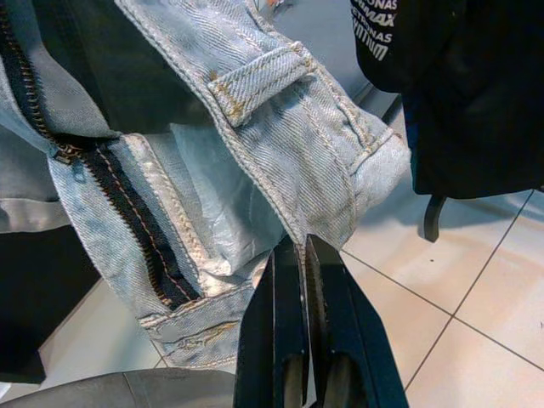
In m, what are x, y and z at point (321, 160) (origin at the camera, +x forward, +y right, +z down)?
(0.137, 0.019, -0.015)

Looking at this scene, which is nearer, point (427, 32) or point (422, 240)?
point (427, 32)

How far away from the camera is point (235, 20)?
11.0cm

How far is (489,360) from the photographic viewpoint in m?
0.647

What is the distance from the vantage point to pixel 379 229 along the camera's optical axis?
34.79 inches

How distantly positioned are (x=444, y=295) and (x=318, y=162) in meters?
0.735

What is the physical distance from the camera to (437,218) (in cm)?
75.8

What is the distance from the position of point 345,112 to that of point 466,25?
365 mm

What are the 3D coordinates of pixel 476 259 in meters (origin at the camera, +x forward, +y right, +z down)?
(0.752, 0.445, 0.138)

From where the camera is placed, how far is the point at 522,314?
66.4 cm

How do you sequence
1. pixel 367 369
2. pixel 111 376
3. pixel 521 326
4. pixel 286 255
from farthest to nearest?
1. pixel 521 326
2. pixel 111 376
3. pixel 286 255
4. pixel 367 369

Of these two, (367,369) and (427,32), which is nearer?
(367,369)

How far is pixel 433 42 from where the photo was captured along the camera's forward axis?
0.408m

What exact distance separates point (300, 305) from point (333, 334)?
1.0cm

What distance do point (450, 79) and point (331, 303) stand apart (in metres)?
0.474

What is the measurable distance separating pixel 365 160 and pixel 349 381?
89mm

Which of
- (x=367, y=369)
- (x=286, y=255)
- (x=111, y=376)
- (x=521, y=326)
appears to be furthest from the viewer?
(x=521, y=326)

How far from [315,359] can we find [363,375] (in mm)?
12

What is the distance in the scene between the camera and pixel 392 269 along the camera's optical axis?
0.820 m

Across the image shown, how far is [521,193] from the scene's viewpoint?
78.1 centimetres

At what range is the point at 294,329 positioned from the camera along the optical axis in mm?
71

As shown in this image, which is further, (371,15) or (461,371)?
(461,371)

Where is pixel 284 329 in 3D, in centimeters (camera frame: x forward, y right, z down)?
(7.1, 0.2, 2.7)
